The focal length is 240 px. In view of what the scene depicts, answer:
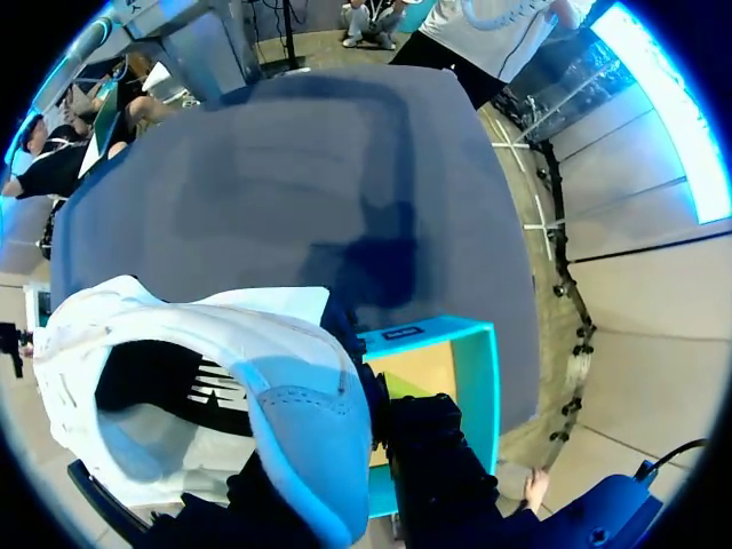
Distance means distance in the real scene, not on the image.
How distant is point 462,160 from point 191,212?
0.589m

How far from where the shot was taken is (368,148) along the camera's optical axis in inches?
17.12

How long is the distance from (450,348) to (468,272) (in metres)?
0.147

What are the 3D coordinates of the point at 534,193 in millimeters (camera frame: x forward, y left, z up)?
(1349, -1235, 624)

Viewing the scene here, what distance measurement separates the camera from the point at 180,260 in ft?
1.263

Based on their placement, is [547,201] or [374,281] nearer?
[374,281]

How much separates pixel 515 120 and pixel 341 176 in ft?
6.325

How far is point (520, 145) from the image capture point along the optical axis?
135.6 centimetres

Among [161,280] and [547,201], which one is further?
[547,201]

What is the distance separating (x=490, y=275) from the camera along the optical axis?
0.439 metres

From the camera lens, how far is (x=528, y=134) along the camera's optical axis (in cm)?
130.5

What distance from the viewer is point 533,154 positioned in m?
1.384

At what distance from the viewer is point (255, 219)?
40.5 centimetres

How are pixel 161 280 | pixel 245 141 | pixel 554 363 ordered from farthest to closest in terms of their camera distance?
pixel 554 363 → pixel 245 141 → pixel 161 280

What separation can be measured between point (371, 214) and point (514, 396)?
0.508 meters

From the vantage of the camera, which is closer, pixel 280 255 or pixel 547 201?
pixel 280 255

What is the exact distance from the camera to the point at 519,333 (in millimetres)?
439

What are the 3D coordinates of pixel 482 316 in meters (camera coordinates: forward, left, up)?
(0.432, -0.232, -0.071)

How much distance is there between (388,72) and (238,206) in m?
0.507

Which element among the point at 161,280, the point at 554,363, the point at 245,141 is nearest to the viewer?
the point at 161,280

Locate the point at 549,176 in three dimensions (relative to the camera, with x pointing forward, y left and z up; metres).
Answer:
(1.381, -1.488, 0.829)

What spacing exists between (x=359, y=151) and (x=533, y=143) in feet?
6.000

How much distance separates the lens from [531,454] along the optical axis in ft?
4.094
